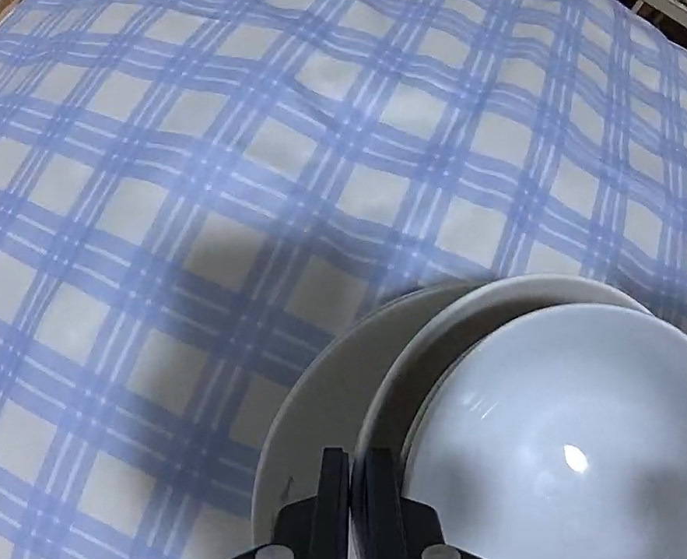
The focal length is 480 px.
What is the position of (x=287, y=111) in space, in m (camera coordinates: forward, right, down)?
(0.237, -0.029, -0.087)

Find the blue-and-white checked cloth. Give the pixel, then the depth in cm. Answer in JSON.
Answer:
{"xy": [134, 184], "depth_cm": 21.5}

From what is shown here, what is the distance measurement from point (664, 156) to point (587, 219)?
10.8 cm

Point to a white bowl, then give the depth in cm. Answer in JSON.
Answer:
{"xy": [579, 471], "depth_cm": 12.9}

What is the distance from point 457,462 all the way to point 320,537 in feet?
0.182

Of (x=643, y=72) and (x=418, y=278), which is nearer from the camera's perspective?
(x=418, y=278)

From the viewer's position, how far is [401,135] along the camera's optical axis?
24.0cm

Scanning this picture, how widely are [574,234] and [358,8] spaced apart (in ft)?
0.635

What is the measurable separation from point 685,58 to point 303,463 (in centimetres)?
46.3

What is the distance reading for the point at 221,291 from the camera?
20.4 cm

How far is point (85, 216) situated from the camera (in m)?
0.208

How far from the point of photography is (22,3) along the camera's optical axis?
0.284m

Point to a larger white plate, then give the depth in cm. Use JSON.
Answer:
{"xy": [290, 456], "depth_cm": 15.4}

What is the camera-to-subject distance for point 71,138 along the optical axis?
0.222 meters

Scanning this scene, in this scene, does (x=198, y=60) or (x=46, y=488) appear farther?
(x=198, y=60)

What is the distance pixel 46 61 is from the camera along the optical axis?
246 millimetres

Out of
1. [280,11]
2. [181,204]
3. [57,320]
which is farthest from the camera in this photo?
[280,11]

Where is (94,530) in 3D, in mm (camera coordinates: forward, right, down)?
(163, -108, 102)

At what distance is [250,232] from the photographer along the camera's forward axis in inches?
8.44

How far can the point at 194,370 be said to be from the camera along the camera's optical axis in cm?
19.2
